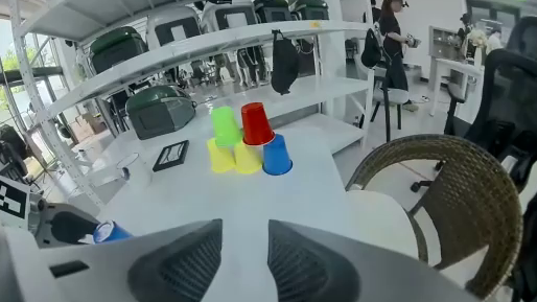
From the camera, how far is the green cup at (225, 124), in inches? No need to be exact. 14 inches.
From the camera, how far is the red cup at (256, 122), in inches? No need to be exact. 12 inches.
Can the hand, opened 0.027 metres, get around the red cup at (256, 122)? No.
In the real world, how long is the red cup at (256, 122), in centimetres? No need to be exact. 9 centimetres.
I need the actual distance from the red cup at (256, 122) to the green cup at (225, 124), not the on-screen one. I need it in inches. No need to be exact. 3 inches.
